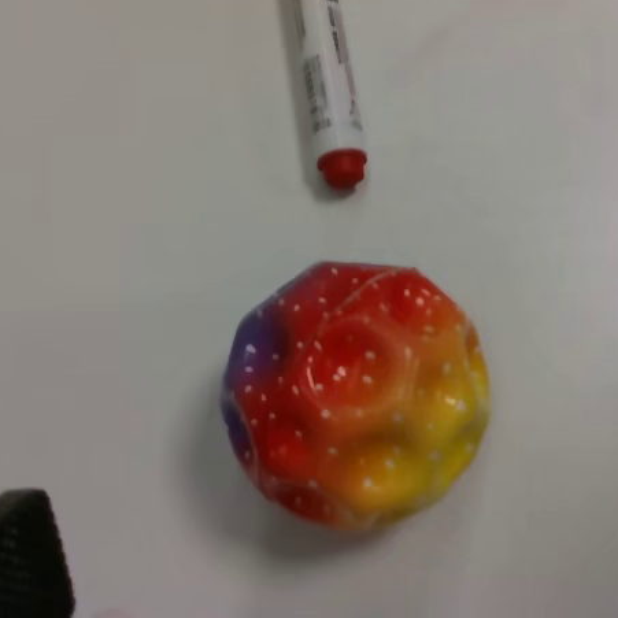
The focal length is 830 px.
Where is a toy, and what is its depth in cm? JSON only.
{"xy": [356, 399], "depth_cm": 17.5}
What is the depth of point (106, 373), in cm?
23.5
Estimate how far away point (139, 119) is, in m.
0.261
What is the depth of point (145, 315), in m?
0.241
